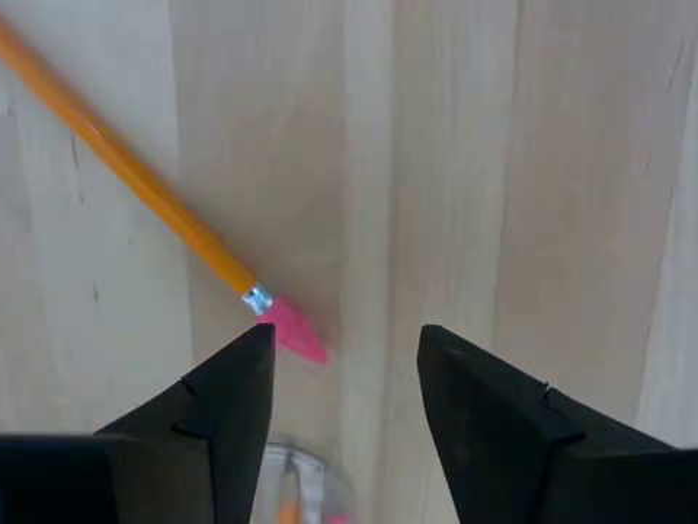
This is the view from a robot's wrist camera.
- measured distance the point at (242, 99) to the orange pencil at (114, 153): 39 millimeters
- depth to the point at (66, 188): 132 millimeters
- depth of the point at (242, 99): 131 millimeters
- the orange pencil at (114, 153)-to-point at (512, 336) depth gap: 23 millimeters
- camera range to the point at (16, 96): 126 millimeters
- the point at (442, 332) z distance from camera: 101 millimeters
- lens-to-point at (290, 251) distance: 141 millimeters
